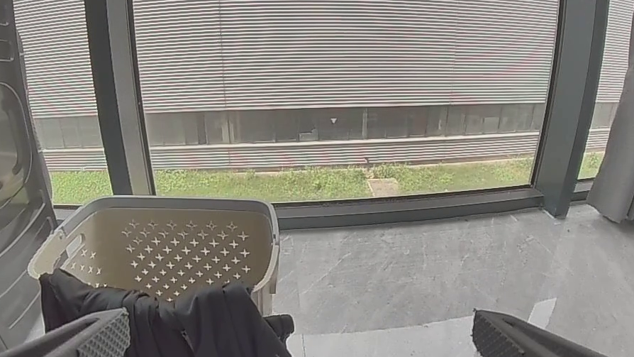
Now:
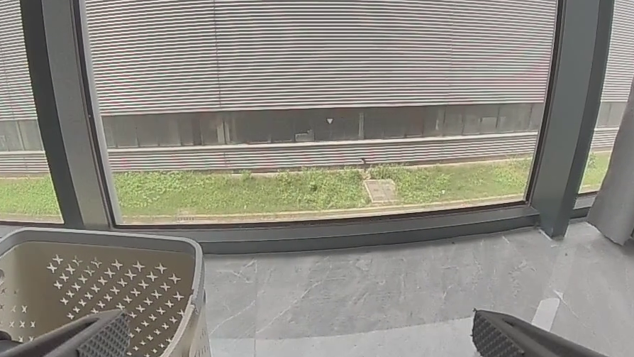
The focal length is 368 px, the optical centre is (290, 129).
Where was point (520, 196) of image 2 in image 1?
[525, 181]
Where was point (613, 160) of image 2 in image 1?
[608, 151]
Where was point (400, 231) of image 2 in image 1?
[419, 209]
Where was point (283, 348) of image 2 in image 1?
[324, 307]
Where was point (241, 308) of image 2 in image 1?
[282, 275]
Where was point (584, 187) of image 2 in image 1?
[583, 175]
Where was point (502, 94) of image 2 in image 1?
[504, 94]
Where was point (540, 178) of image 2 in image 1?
[542, 167]
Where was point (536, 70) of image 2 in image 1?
[536, 69]
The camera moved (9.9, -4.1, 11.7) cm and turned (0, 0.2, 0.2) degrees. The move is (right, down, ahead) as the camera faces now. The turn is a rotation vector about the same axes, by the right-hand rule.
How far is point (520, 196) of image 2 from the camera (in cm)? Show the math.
In image 1: (525, 181)
Lens distortion: too large to triangulate
Estimated depth ~ 116.5 cm
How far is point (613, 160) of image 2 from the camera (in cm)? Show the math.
In image 1: (608, 151)
Lens distortion: too large to triangulate
Estimated depth ~ 93.1 cm
